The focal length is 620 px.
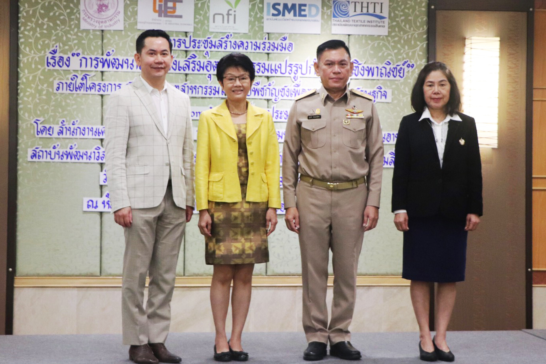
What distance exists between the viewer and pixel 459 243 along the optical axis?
11.5ft

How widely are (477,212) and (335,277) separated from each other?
2.88 feet

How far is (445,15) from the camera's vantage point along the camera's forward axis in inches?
192

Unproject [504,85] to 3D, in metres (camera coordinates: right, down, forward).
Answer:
(1.84, -0.77, 4.92)

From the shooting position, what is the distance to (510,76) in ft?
16.2

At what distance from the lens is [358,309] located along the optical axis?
488 cm

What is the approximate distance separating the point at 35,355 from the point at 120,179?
116cm

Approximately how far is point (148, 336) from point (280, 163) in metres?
2.25

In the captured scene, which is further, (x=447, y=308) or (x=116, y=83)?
(x=116, y=83)

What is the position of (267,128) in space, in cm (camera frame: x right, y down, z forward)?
(-3, -29, 344)

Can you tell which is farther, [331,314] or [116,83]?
[116,83]

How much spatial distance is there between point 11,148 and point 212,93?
1539 mm

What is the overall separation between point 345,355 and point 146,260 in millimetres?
1200

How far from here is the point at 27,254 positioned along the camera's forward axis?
185 inches

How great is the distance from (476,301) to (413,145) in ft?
6.61

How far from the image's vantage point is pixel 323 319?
3.48 metres

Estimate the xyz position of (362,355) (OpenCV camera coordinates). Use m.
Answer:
(0.52, 1.00, 3.58)

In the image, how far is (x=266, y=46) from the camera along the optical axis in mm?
4798

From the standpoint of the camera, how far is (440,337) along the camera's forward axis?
3.50 metres

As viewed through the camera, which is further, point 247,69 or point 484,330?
point 484,330

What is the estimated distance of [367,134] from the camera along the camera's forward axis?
3.58 m
